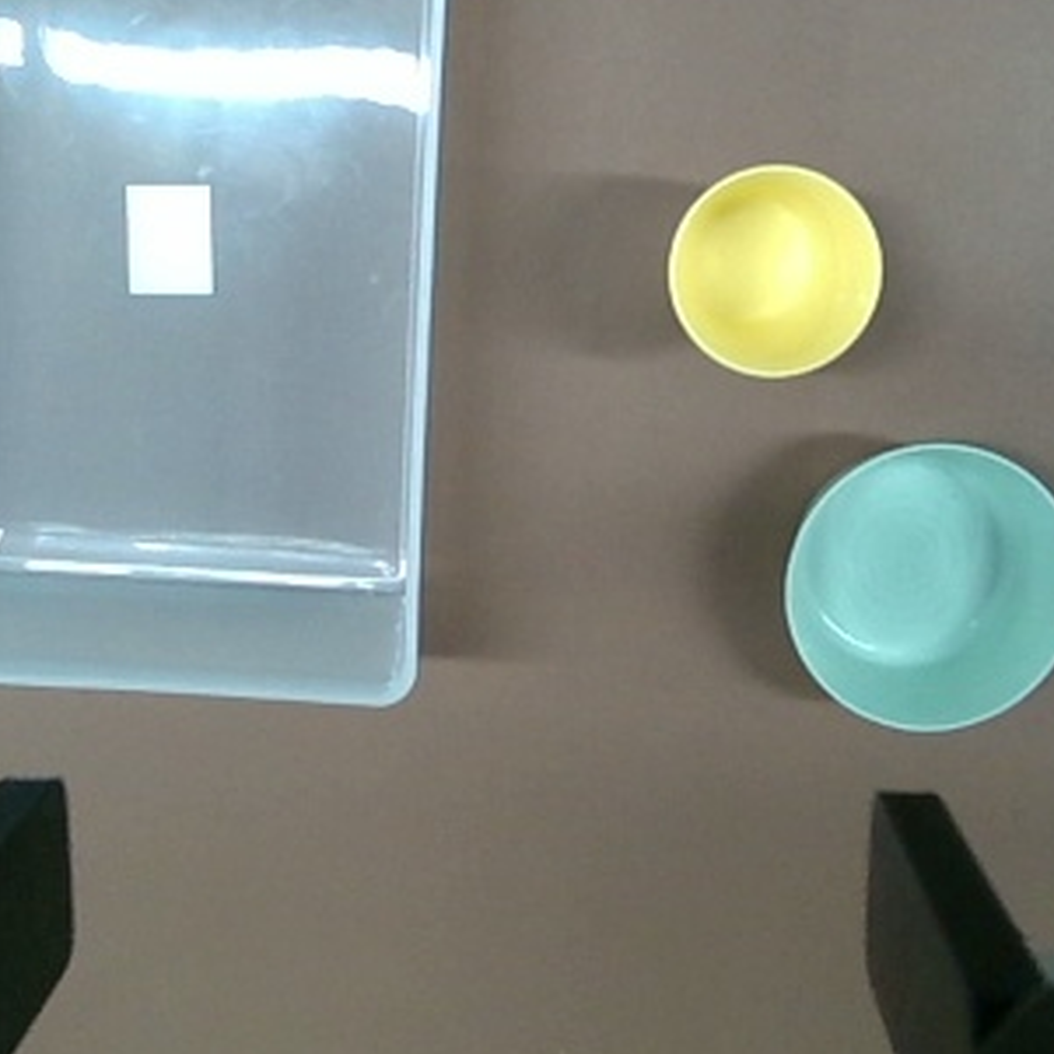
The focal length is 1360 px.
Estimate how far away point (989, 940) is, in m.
0.118
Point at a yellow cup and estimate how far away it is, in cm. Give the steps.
Pixel: (775, 267)
Edge pixels: (667, 273), (884, 273)
Apparent size = 884 - 667 = 217 px
Physical size ≈ 8.6 cm
Distance = focal length · physical size / apparent size = 1360 · 8.6 / 217 = 53.9 cm
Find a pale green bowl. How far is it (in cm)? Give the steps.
Pixel: (933, 586)
Edge pixels: (934, 442), (934, 730)
Apparent size = 730 - 442 = 288 px
Physical size ≈ 12.0 cm
Distance = focal length · physical size / apparent size = 1360 · 12.0 / 288 = 56.7 cm
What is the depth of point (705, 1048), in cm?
61.7
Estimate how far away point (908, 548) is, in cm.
58.8
